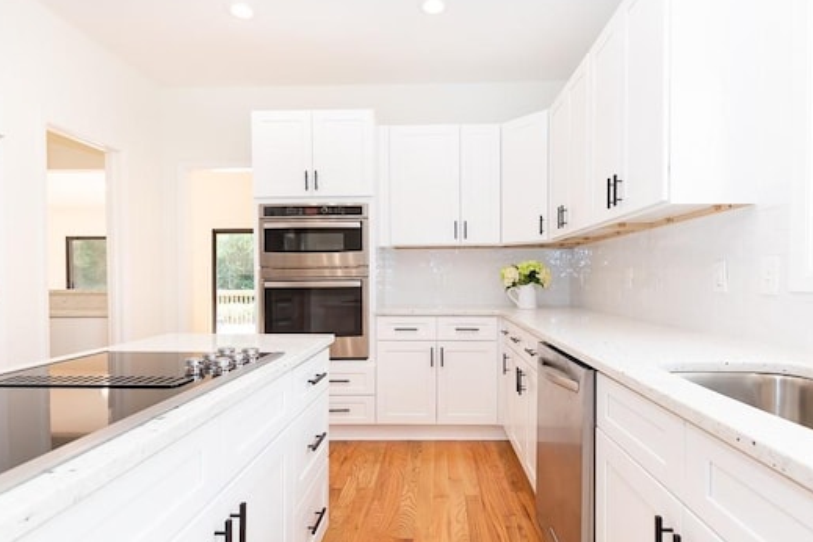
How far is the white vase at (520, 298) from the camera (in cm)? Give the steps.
Edge pixels: (506, 291), (538, 291)
True size ≈ 23.2 cm
Apparent size = 538 − 506 = 32 px
Focal length ≈ 500 px
Depth = focal length × true size / apparent size = 500 × 23.2 / 32 = 362.5 cm
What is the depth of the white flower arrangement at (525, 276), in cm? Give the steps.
Edge pixels: (500, 275), (549, 274)
True size ≈ 35.3 cm
Apparent size = √((549 − 500)² + (275 − 274)²) = 49 px
Depth = focal length × true size / apparent size = 500 × 35.3 / 49 = 360.2 cm
